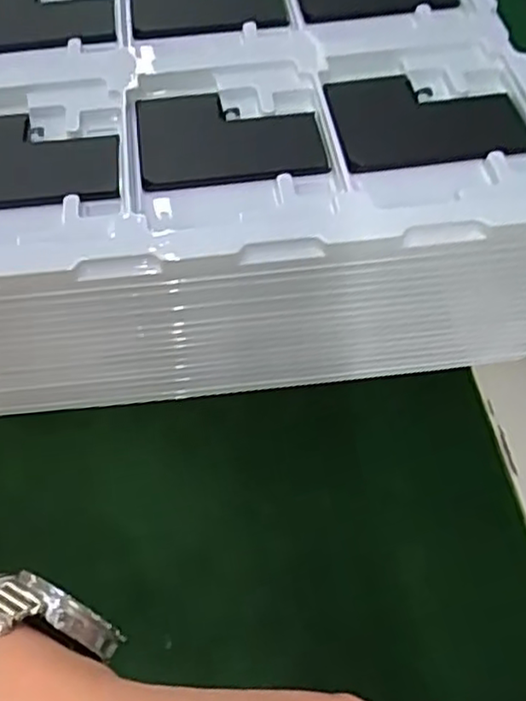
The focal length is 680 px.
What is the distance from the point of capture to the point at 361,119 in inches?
13.98

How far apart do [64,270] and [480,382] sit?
229 millimetres

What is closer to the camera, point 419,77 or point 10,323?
point 10,323

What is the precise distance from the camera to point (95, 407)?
1.204 ft

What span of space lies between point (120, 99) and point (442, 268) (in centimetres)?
18.4

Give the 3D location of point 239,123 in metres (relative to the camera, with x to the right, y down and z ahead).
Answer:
(-0.012, -0.115, 0.354)

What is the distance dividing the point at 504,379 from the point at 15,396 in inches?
10.31

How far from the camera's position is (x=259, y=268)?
0.981ft

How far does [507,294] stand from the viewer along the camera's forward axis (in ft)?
1.112

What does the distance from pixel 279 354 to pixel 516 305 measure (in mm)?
118

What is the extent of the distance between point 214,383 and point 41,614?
0.559 feet

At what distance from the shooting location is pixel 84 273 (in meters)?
0.286

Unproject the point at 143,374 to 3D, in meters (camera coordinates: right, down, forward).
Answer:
(-0.062, 0.013, 0.352)

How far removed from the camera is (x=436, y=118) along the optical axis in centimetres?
35.8

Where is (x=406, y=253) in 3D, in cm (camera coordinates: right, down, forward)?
(6.2, -4.2, 30.7)

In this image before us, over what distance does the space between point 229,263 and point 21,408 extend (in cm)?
14.8

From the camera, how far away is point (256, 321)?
1.082ft

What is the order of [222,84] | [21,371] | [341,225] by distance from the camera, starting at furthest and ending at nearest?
[222,84] → [21,371] → [341,225]

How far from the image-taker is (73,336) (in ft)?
1.046

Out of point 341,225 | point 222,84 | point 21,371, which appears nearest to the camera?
point 341,225

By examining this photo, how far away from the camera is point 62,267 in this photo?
0.937ft

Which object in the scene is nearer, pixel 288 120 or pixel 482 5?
pixel 288 120

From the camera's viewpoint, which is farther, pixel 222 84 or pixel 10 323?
pixel 222 84
